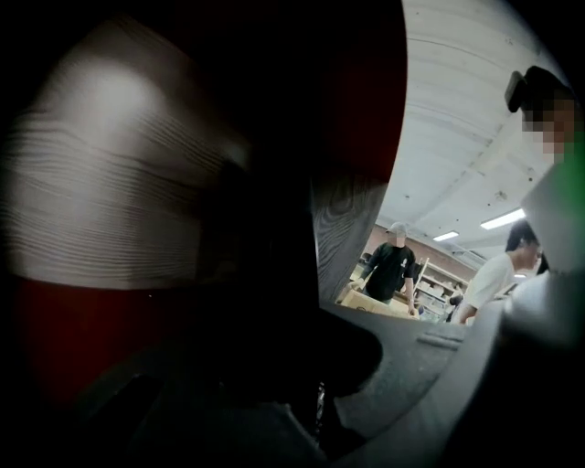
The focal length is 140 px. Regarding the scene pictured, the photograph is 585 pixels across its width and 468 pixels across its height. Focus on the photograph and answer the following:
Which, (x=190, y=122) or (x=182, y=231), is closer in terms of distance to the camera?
(x=190, y=122)

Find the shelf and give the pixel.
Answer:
[100, 201]

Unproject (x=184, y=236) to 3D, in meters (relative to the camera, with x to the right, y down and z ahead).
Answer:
(-0.105, 0.004, 0.113)

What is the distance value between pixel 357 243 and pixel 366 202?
46 millimetres

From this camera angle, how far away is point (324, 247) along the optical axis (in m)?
0.152

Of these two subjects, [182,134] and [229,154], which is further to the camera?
[229,154]

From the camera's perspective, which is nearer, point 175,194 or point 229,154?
point 175,194

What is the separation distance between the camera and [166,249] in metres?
0.103

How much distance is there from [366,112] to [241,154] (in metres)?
0.118

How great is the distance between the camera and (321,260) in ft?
0.496

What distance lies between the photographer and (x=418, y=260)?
3.391 m

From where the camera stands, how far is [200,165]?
0.337ft

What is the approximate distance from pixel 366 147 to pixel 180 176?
0.157 metres

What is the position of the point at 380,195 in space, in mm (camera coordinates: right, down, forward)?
(95, -40, 133)

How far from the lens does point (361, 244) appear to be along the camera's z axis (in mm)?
136

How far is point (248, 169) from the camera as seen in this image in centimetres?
14.0

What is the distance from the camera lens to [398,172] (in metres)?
2.132

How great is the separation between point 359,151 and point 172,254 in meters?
0.199
